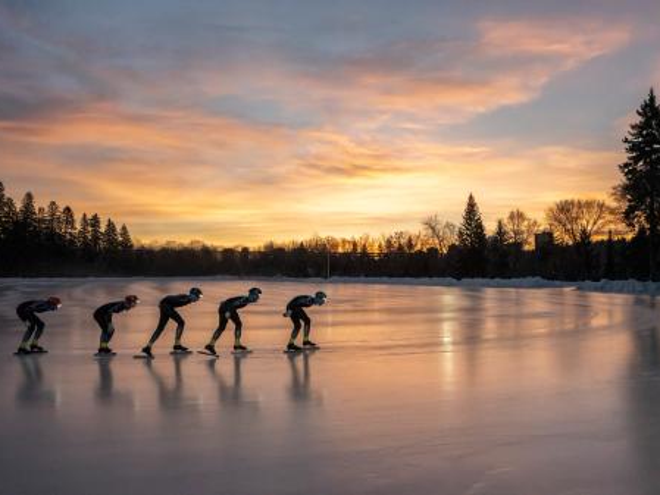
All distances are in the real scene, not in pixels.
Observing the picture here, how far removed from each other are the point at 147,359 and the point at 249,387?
374 centimetres

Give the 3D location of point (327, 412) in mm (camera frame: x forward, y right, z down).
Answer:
(7654, -28, 1749)

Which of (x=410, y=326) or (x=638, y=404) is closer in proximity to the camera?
(x=638, y=404)

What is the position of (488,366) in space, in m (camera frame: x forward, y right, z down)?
(11.23, 2.51, 1.88)

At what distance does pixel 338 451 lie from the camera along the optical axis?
591 cm

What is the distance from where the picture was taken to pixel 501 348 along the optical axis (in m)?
13.8

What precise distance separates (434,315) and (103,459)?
1959 cm

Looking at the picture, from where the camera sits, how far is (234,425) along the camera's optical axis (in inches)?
276

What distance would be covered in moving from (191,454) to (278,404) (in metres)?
2.31

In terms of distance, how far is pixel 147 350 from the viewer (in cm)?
1282

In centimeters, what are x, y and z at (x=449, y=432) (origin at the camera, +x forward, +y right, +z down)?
(656, 110, 171)

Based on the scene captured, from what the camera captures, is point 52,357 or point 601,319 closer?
point 52,357

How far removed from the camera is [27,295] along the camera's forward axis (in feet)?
131

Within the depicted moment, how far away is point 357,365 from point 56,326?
10900 millimetres

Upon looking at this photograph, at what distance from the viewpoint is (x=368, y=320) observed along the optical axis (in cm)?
2199

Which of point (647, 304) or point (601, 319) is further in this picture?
point (647, 304)

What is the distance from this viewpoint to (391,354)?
13.0 meters

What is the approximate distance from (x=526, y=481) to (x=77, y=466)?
11.0 ft

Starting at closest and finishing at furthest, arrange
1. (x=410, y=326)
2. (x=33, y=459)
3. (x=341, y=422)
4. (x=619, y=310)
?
(x=33, y=459) < (x=341, y=422) < (x=410, y=326) < (x=619, y=310)

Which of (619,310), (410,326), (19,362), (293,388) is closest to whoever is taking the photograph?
(293,388)

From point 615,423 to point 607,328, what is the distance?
40.6ft

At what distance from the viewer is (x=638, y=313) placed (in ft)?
78.8

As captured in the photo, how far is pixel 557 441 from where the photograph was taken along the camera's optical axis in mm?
6184
